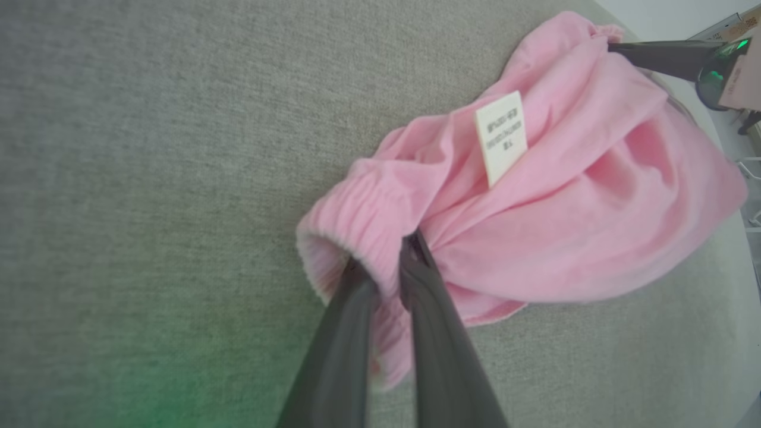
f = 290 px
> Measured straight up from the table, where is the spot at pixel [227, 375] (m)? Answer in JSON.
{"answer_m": 0.000}
